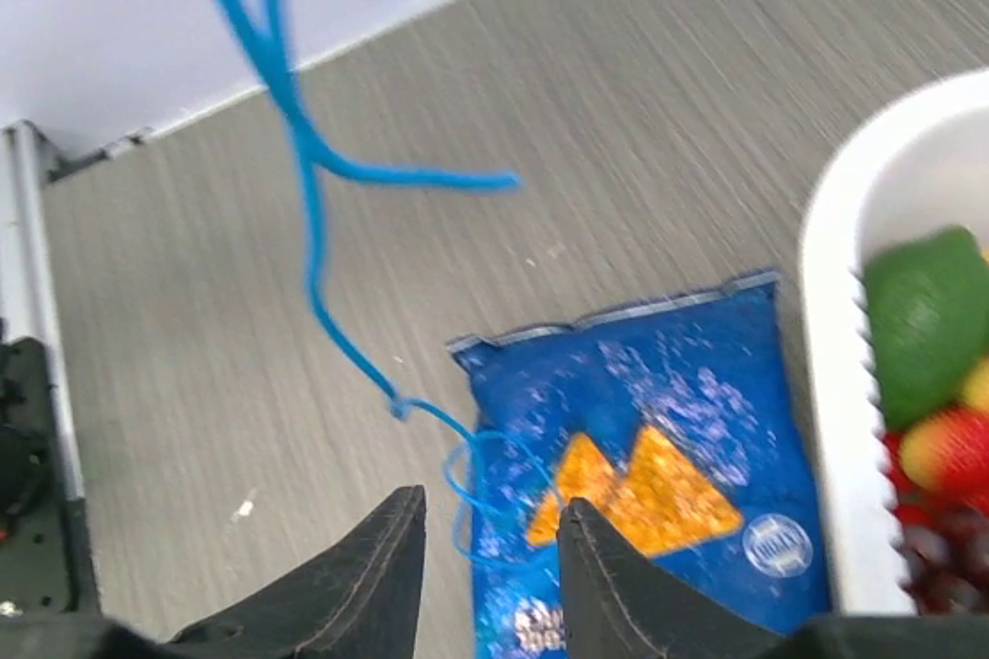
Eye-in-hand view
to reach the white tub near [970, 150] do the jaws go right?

Yes.

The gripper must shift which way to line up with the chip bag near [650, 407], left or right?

Easy: right.

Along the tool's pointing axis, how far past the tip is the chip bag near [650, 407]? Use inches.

The chip bag near [650, 407]: 5.9in.

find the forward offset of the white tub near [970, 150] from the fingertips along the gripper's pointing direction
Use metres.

Around 0.177m forward.

